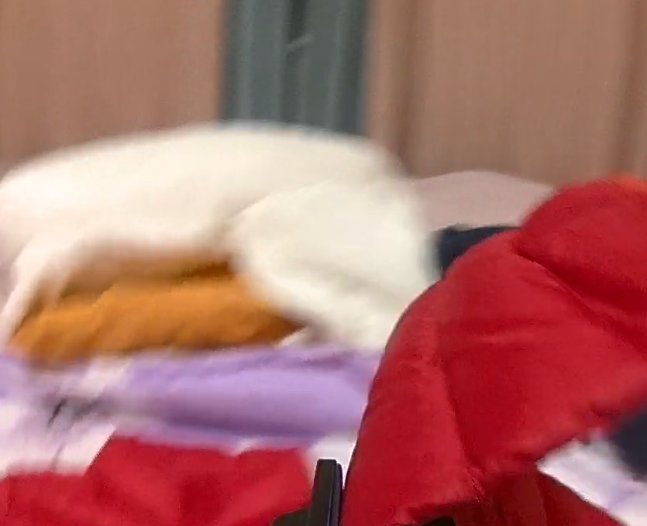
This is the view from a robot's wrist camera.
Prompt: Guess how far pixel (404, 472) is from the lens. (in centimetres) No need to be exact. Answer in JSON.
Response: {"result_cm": 7}

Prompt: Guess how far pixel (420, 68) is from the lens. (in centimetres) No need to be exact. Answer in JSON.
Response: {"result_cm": 113}

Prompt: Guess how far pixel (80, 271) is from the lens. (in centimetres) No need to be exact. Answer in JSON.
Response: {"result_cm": 46}

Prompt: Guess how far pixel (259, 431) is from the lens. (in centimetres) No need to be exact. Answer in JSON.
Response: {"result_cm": 42}

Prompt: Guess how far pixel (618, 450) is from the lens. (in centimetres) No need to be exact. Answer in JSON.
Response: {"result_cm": 36}

